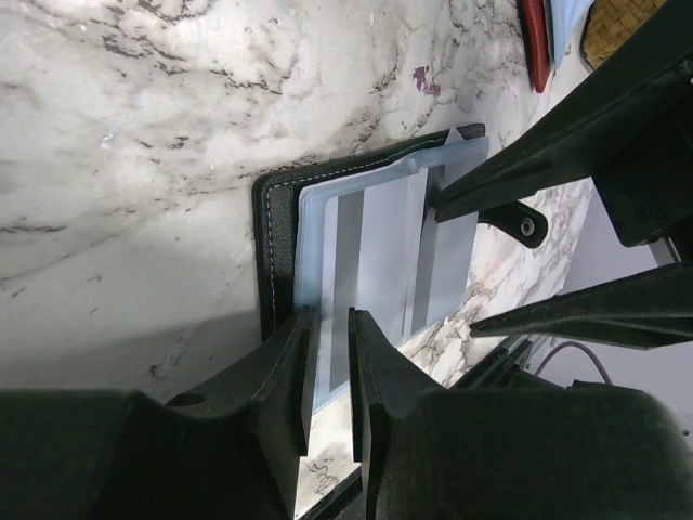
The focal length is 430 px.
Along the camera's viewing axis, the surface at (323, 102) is 13 cm out.
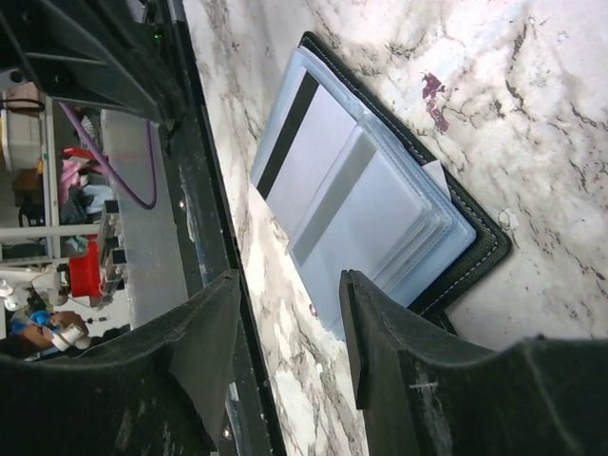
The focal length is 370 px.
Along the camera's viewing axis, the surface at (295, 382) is 25 cm out.
